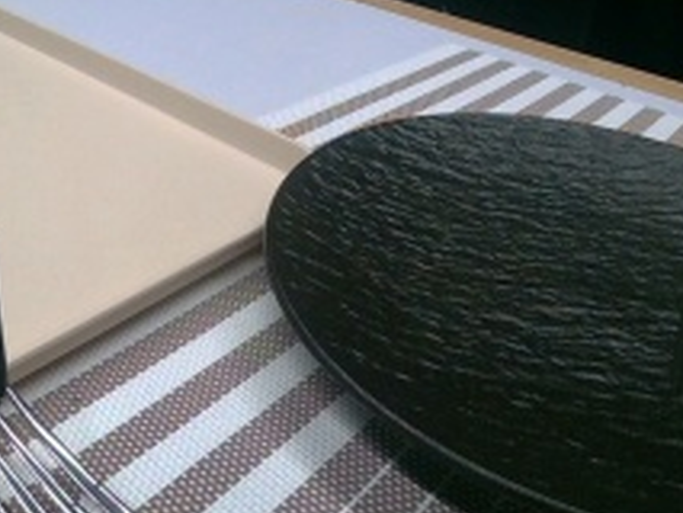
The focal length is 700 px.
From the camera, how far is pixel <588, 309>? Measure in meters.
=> The camera is 0.229 m from pixel <588, 309>.
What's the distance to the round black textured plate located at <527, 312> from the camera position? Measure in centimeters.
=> Estimated at 22.4 cm.
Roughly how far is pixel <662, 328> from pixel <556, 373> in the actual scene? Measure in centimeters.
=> It comes to 4.6 cm.
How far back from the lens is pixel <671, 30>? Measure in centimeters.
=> Somewhere near 165.1 cm.
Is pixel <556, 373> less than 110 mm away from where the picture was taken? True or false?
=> false
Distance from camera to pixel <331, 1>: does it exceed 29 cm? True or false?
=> true
